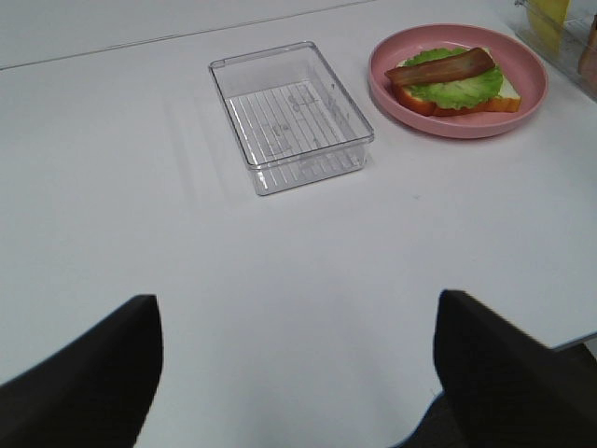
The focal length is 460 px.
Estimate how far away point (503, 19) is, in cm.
69.0
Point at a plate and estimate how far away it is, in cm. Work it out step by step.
Pixel: (519, 63)
Edge pixels: (368, 80), (547, 80)
Apparent size = 547 - 368 = 179 px
Actual size ≈ 20.5 cm
Depth = focal length · actual size / apparent size = 460 · 20.5 / 179 = 52.7 cm
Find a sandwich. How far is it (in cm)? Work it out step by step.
Pixel: (442, 81)
Edge pixels: (392, 85), (505, 77)
Apparent size = √((505 - 392)² + (85 - 77)²) = 113 px
Actual size ≈ 13.0 cm
Depth = focal length · actual size / apparent size = 460 · 13.0 / 113 = 52.9 cm
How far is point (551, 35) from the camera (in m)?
0.598
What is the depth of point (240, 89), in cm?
58.3
